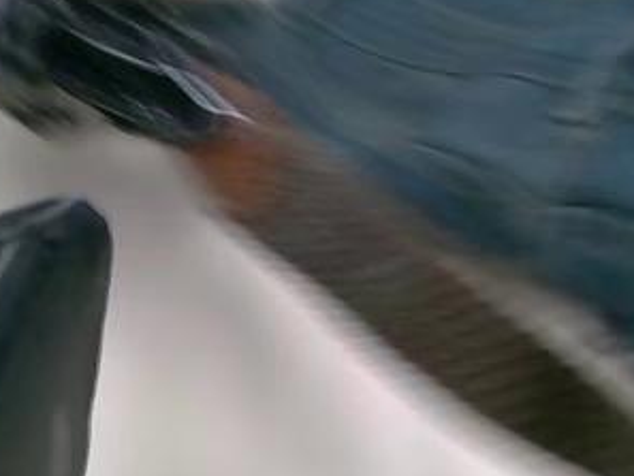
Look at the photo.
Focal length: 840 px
- Tell me the distance between the spot at x=11, y=287 and the spot at x=62, y=316. [millimetres]
- Approx. 12 mm.
- camera to the spot at x=62, y=316 distance pls
[millimetres]
- Approx. 81 mm.
- Which is at a greater distance from the camera, the spot at x=20, y=293 or the spot at x=613, y=129?
- The spot at x=613, y=129.
- how far away is the spot at x=11, y=287 from the camera in this shot
[millimetres]
- Approx. 70 mm.
- What is the depth value of the spot at x=425, y=109, in millimetres?
- Approx. 308 mm.
- Along the viewing direction, how far away is the spot at x=515, y=13, in millimetres?
- Approx. 338 mm.
- Where along the depth axis is the spot at x=99, y=259, counting from the camera, in millimetres?
- Approx. 96 mm.
- In three-dimensional space, how far apart are the spot at x=515, y=13 and the spot at x=613, y=129, in millimetres?
- Approx. 87 mm.
